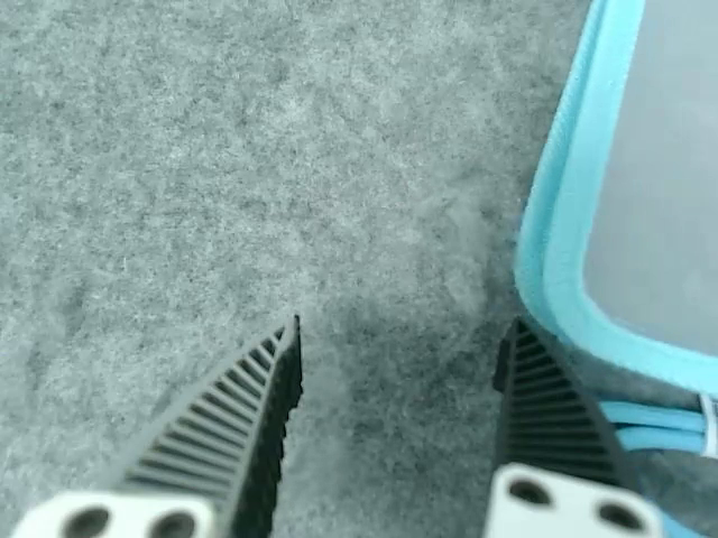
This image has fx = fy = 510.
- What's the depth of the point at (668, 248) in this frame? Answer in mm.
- Roughly 143 mm
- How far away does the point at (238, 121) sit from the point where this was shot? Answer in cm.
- Roughly 15.7 cm
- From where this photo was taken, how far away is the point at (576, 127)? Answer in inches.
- Roughly 5.5 in
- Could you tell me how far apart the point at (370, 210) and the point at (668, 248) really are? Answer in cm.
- Roughly 8.4 cm
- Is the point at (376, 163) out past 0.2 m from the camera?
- No
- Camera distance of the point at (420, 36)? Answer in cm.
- Roughly 16.0 cm
